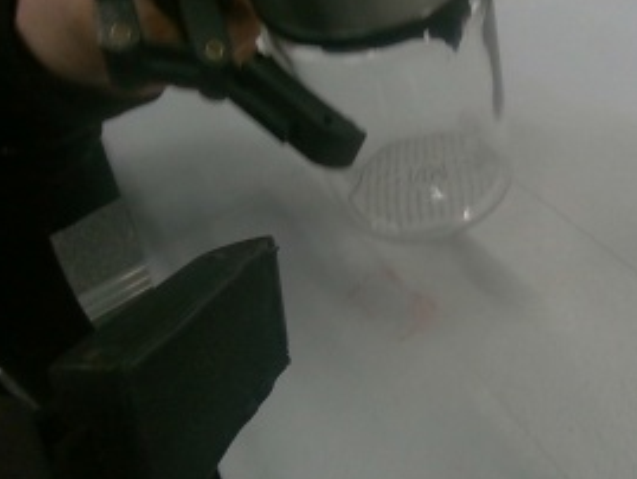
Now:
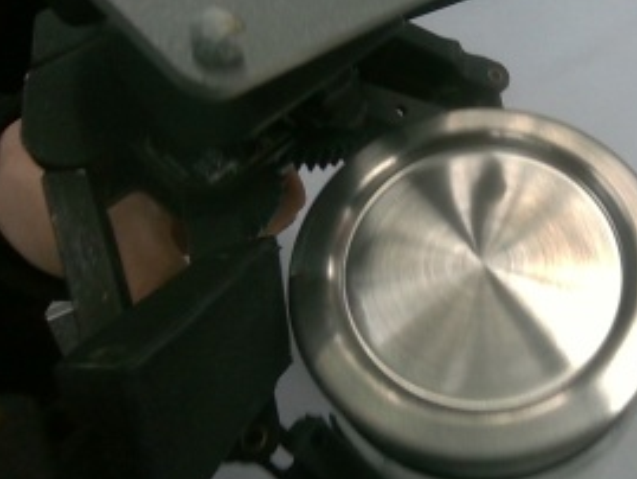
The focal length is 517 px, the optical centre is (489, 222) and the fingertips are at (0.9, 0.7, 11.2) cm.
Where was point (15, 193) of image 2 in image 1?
[40, 4]
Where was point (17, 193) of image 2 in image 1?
[43, 3]
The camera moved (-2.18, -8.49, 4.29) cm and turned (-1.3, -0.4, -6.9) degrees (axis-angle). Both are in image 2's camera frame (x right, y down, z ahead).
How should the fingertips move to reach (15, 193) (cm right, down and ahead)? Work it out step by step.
Match in image 1: (40, 4)
Lens distortion: small
With the camera's turn undone = (40, 4) rotated by (1.3, 0.4, 6.9) degrees = (72, -61)
Disparity in y = -61 - 193 = -254 px
Pixels from centre = -61 - 222 = -283 px
Depth = (focal length * move down - pixels from centre * move ahead) / disparity = (517 * (-8.49) - (-283) * 4.29) / (-254) = (-4389.33 - (-1214.07)) / (-254) = -3175.26 / (-254) = 12.5 cm
Right of the camera = (x - centre x) * depth / focal length = (15 - 489) * 12.5 / 517 = -11.5 cm
Down from the camera = (y - centre y) * depth / focal length = (193 - 222) * 12.5 / 517 = -0.7 cm
Offset = (right, down, depth) - fingertips = (-11.5, -0.7, 12.5) - (0.9, 0.7, 11.2) = (-12.4, -1.4, 1.3) cm
Would closing now pinch that exact spot? no
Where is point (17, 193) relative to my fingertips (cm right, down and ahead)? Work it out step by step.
Match in image 1: (43, 3)
Lens distortion: small
With the camera's turn undone = (43, 3) rotated by (1.3, 0.4, 6.9) degrees = (75, -62)
Disparity in y = -62 - 193 = -255 px
Pixels from centre = -62 - 222 = -284 px
Depth = (focal length * move down - pixels from centre * move ahead) / disparity = (517 * (-8.49) - (-284) * 4.29) / (-255) = (-4389.33 - (-1218.36)) / (-255) = -3170.97 / (-255) = 12.4 cm
Right of the camera = (x - centre x) * depth / focal length = (17 - 489) * 12.4 / 517 = -11.3 cm
Down from the camera = (y - centre y) * depth / focal length = (193 - 222) * 12.4 / 517 = -0.7 cm
Offset = (right, down, depth) - fingertips = (-11.3, -0.7, 12.4) - (0.9, 0.7, 11.2) = (-12.2, -1.4, 1.2) cm
Would closing now pinch that exact spot? no
